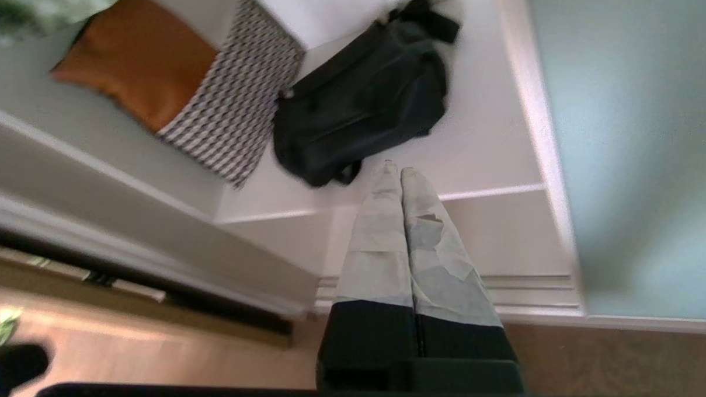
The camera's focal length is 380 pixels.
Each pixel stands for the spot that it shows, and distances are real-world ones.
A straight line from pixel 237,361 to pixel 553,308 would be 1.059 m long.
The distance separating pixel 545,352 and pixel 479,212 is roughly 0.382 m.
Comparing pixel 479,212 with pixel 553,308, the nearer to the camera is pixel 553,308.
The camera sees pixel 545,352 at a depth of 0.872 m.
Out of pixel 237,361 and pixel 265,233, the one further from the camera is pixel 237,361.
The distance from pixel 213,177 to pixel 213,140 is 0.129 m.
